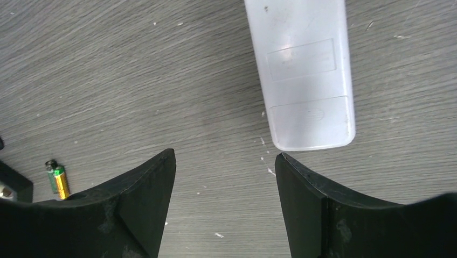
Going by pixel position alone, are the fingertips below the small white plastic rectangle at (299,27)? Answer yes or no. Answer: yes
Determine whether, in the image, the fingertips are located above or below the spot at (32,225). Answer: above
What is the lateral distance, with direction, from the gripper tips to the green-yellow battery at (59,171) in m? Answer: left 0.196m
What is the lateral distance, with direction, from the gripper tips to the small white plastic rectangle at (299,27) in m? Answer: right 0.043m
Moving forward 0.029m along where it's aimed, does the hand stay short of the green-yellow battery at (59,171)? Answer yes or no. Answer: yes
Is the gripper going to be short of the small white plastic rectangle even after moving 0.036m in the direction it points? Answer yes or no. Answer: yes
